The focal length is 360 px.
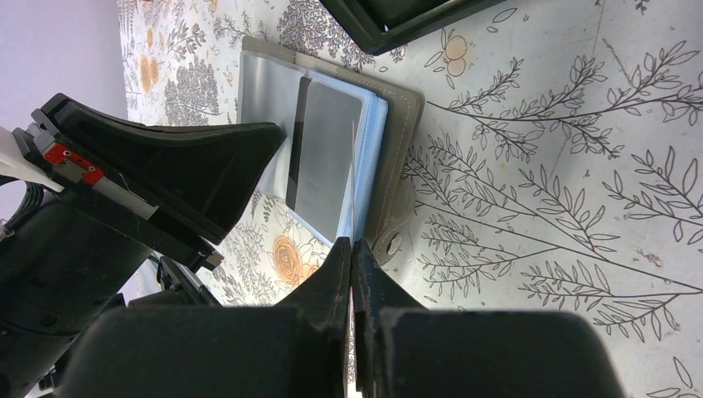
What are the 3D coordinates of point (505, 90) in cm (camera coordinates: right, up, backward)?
(5.8, 4.3, -13.8)

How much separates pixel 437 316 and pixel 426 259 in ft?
0.488

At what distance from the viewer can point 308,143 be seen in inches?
8.53

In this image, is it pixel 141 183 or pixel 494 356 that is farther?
pixel 141 183

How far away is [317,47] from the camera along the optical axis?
21.3cm

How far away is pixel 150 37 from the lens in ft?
1.412

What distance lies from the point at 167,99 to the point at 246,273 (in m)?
0.238

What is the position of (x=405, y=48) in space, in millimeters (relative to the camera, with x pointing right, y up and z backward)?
(24, 73, -168)

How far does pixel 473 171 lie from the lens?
0.502 ft

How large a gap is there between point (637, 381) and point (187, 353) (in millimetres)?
150

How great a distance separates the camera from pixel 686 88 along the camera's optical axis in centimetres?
10.1

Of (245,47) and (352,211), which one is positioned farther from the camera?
(245,47)

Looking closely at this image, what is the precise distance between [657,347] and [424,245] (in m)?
0.094

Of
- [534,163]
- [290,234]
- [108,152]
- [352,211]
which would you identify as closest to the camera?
[534,163]

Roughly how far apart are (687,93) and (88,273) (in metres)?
0.238

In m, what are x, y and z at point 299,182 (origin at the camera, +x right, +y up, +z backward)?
(-0.035, 0.013, -0.230)

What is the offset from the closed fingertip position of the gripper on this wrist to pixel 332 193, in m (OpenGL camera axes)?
(-0.012, 0.024, -0.057)

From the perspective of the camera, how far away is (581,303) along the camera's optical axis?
13.0cm

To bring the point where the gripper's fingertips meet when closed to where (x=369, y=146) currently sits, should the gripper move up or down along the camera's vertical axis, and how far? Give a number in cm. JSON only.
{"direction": "up", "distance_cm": 4.6}

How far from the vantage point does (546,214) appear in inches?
5.28

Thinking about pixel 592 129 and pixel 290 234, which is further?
pixel 290 234

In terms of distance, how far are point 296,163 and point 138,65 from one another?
0.395m

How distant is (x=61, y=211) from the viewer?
161 millimetres

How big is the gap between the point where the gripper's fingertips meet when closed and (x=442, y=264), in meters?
0.049

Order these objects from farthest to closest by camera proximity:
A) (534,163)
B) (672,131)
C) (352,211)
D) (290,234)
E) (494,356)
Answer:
(290,234), (352,211), (534,163), (672,131), (494,356)

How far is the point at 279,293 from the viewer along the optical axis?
0.292 meters

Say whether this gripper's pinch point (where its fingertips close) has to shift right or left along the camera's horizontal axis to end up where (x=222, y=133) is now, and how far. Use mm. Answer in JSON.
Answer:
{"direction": "left", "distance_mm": 76}
